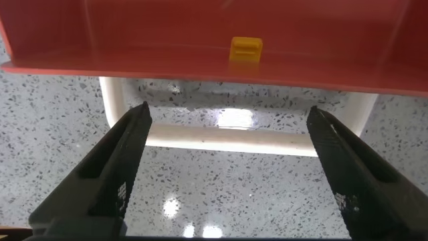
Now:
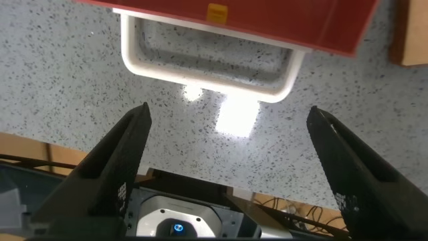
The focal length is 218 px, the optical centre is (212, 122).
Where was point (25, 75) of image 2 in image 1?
out of view
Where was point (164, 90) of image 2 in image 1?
[165, 166]
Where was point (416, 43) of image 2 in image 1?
out of view
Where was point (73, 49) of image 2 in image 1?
[46, 131]
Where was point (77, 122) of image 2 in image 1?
hidden
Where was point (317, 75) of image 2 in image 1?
hidden
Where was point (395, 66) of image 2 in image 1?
out of view
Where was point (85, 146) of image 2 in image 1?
hidden
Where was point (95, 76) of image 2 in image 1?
[79, 158]
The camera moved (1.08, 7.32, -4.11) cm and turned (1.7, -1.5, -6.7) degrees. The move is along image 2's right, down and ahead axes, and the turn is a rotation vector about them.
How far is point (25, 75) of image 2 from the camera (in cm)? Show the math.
Same point in image 1: out of view, so can't triangulate
Depth ≈ 24.1 cm
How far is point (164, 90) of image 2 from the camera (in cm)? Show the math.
Same point in image 1: (165, 166)
Lens distortion: small
Without the rotation = (165, 166) rotated by (-1.7, 1.5, 6.7) degrees = (165, 167)
Shift in y = 167 − 90 = 77 px
Pixels from centre = 167 − 122 = 45 px
Depth = (focal length × move down − pixels from centre × move ahead) / shift = (218 × 7.32 − 45 × (-4.11)) / 77 = (1595.76 − (-184.95)) / 77 = 1780.71 / 77 = 23.1 cm
